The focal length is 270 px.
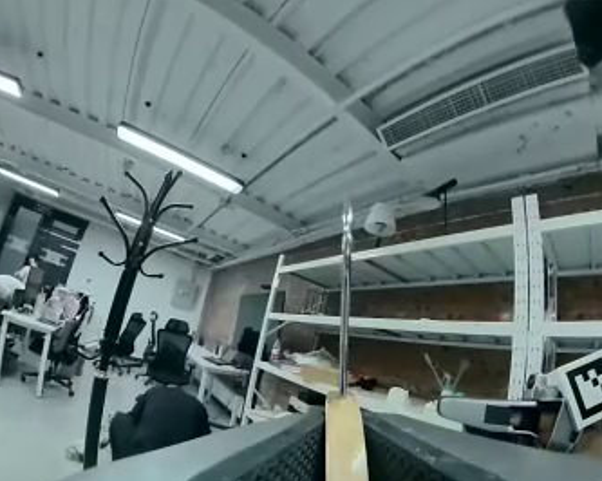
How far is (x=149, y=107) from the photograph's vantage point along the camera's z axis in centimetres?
236.8

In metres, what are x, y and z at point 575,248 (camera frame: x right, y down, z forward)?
(1.265, -0.013, 0.918)

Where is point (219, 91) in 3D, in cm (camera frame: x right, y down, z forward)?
(-65.2, -119.1, 207.9)

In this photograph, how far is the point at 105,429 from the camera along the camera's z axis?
1.890m

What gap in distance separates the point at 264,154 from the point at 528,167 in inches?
88.00

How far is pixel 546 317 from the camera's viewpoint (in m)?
0.987

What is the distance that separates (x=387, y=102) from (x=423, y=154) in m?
0.463

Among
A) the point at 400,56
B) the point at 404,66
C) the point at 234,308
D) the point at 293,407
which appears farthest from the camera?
the point at 234,308

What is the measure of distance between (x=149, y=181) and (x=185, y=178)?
43.78 inches

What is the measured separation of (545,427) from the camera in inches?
7.11

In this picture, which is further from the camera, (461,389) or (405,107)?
(405,107)

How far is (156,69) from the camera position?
1944 millimetres

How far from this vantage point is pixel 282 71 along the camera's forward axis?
156.2 centimetres

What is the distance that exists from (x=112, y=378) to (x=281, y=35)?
15.644ft

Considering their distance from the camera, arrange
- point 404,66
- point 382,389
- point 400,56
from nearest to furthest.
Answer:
point 404,66 → point 400,56 → point 382,389

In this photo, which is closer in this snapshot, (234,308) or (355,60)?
(355,60)

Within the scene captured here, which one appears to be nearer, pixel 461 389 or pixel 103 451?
pixel 461 389

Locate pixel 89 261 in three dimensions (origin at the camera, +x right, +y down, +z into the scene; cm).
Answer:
(-435.7, 28.9, 498.7)

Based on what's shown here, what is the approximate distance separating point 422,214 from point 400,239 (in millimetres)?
292

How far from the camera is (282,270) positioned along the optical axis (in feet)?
7.928

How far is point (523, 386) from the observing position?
0.684 meters

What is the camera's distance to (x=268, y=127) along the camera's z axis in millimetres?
2343

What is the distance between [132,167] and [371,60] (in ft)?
10.822
